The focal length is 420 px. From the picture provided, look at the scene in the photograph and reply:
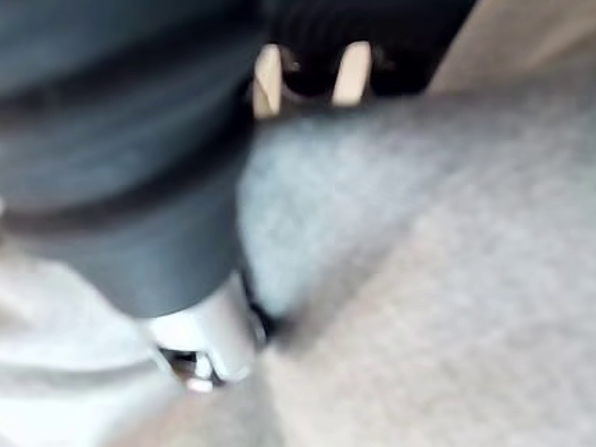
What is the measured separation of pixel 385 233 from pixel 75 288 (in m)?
0.051

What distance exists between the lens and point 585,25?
0.290 feet

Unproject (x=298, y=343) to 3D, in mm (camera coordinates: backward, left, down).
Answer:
(-75, 0, 22)

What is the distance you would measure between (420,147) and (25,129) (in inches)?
2.04

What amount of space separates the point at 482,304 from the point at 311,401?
0.117ft

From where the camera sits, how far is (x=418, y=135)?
6.6 centimetres

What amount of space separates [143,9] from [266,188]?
3.2 centimetres

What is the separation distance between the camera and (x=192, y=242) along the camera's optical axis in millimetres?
56

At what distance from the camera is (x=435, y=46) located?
89 millimetres

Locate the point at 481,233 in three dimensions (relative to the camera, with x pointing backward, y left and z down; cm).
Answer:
(-6.5, -2.6, 0.2)

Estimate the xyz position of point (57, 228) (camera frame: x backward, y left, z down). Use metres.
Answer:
(-0.048, 0.030, 0.000)

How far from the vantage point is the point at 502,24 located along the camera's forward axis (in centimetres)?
9.8

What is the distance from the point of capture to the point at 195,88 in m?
0.049

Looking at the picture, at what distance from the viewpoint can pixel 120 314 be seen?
63 millimetres

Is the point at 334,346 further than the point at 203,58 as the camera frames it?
Yes

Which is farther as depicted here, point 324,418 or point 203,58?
point 324,418

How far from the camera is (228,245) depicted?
2.42 inches

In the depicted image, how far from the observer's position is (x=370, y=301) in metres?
0.071

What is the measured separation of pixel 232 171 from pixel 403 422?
47mm

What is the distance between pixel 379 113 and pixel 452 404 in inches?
1.76
